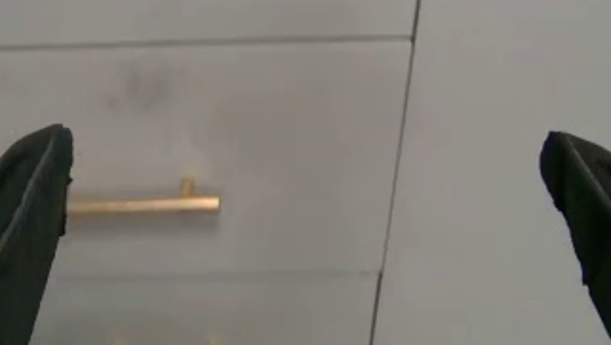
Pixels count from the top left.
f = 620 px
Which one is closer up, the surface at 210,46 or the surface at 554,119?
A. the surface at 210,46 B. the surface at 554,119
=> A
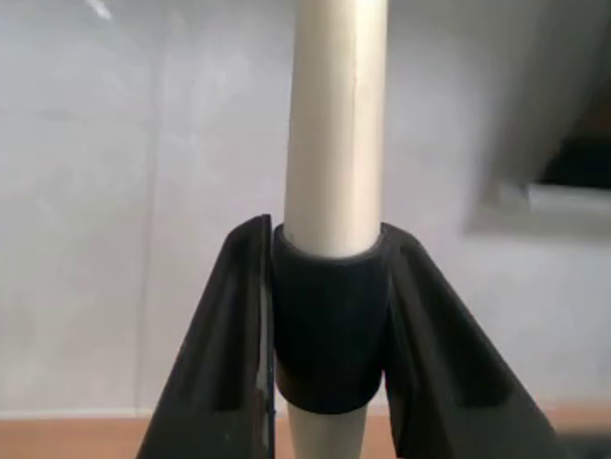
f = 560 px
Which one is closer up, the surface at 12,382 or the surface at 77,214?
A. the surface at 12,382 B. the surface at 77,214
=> B
